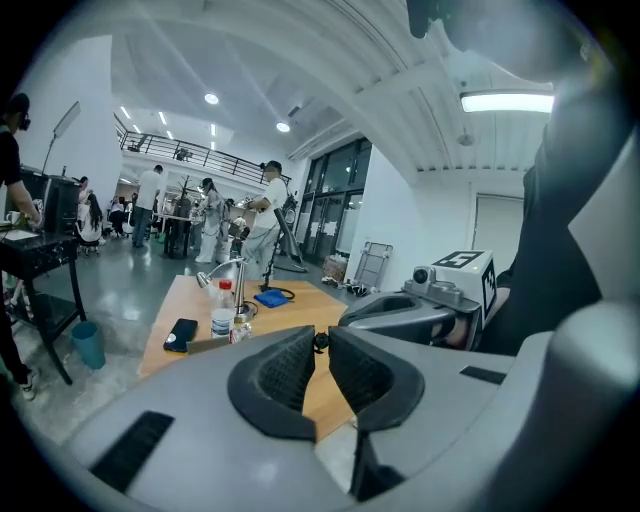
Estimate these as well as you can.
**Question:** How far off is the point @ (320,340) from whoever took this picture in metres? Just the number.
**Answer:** 0.10

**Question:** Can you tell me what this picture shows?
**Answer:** A fisheye view past a gripper's dark jaws shows a table with a bottle, a phone and a lamp, in a large white workshop-like hall where several people are standing and working.

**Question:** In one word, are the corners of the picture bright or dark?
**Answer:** Dark

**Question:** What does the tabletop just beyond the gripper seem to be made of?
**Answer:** It looks like light brown wood or a wood-look laminate.

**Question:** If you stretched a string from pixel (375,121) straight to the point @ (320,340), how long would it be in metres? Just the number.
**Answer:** 2.35

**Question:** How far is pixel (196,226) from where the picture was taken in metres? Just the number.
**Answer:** 3.07

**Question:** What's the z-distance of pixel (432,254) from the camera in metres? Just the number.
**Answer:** 2.36

